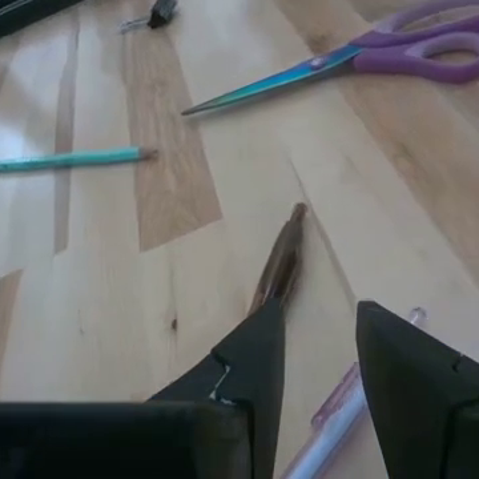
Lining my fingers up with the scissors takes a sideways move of 5 cm to the right.
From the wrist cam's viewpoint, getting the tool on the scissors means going up.
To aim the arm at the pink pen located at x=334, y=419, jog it 1 cm to the right and 5 cm down.
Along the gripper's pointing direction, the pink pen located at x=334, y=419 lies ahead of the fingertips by 2 cm.
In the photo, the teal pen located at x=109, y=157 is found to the left of the gripper.
